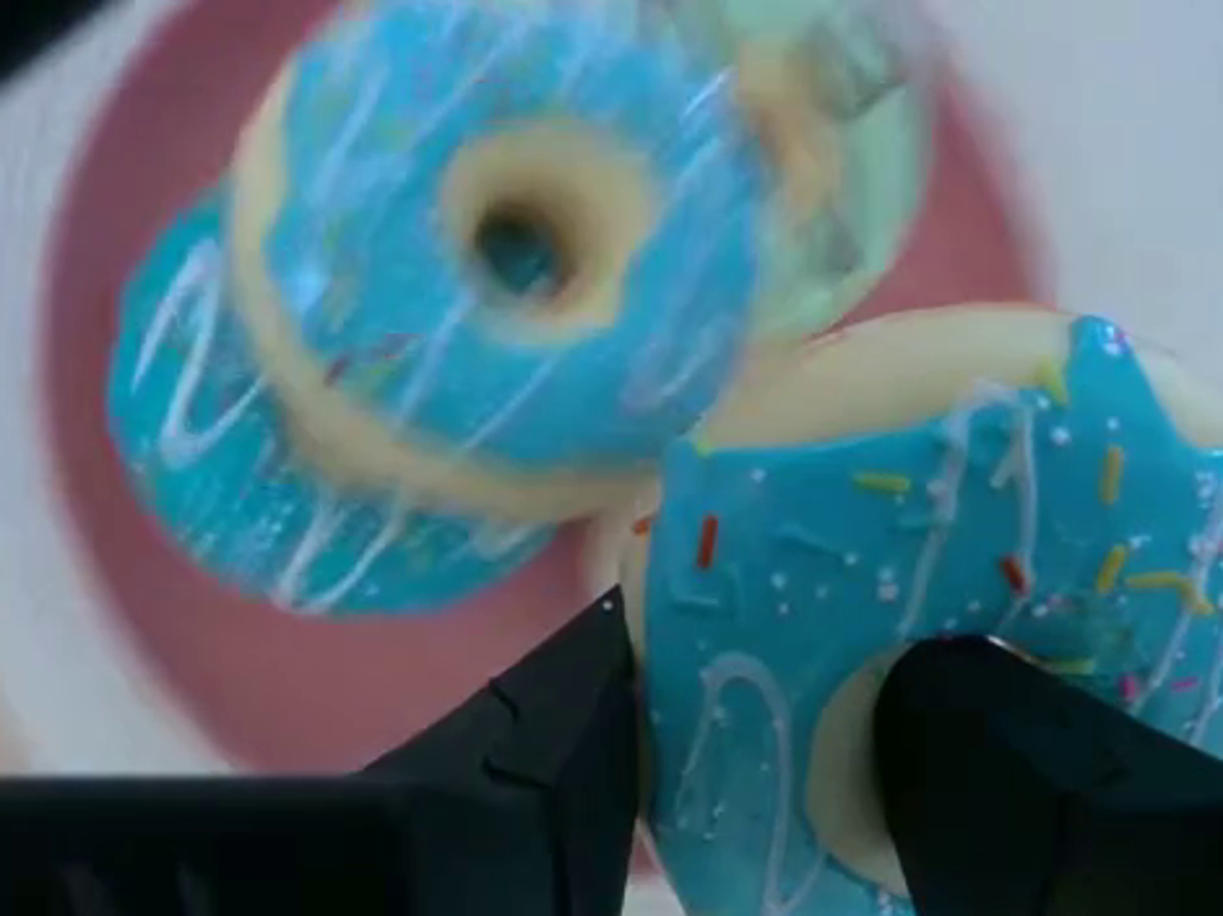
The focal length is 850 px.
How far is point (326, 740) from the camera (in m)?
0.16
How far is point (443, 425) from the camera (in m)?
0.12
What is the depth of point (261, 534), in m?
0.14
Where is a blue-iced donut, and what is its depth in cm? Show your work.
Location: (500, 196)
Endpoints: (232, 225), (750, 295)
Size in pixels = √((750 − 232)² + (295 − 225)²) = 523 px
Real size ≈ 7.5 cm
Distance = focal length × real size / size in pixels = 850 × 7.5 / 523 = 12.2 cm
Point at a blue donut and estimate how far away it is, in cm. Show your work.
Location: (331, 550)
Endpoints: (125, 292), (432, 607)
Size in pixels = √((432 − 125)² + (607 − 292)²) = 440 px
Real size ≈ 7.3 cm
Distance = focal length × real size / size in pixels = 850 × 7.3 / 440 = 14.1 cm
